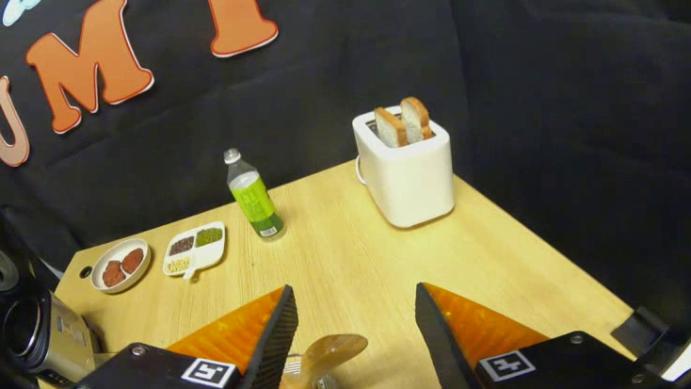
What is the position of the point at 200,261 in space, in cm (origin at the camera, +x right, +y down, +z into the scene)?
(-30.6, 17.0, 58.1)

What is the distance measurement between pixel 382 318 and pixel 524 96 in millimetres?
668

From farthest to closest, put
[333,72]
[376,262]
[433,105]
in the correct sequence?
[433,105] > [333,72] > [376,262]

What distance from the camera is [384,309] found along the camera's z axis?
0.40 meters

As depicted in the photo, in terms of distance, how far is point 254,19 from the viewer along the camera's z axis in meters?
0.59

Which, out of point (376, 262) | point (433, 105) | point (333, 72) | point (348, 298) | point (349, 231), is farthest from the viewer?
point (433, 105)

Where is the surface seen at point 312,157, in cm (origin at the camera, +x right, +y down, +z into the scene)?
(-9.7, -11.9, 86.3)

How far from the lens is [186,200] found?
82.6 centimetres

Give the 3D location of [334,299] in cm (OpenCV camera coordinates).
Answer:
(-1.7, 18.5, 44.0)

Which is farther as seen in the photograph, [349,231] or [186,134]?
[186,134]

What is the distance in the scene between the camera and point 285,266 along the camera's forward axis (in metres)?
0.53

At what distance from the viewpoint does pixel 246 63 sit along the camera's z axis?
2.139ft

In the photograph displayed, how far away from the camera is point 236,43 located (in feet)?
2.01

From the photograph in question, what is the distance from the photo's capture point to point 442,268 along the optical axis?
0.43 m

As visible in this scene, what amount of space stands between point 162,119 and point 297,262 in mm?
546

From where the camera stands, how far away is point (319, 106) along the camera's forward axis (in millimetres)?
777

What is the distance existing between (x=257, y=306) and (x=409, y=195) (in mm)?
382

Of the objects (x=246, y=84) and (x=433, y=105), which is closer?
(x=246, y=84)

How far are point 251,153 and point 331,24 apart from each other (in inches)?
17.57

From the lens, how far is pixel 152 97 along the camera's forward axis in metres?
0.62

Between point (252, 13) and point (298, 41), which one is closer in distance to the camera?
point (252, 13)

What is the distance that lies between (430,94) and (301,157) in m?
0.44

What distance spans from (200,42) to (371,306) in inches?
28.78
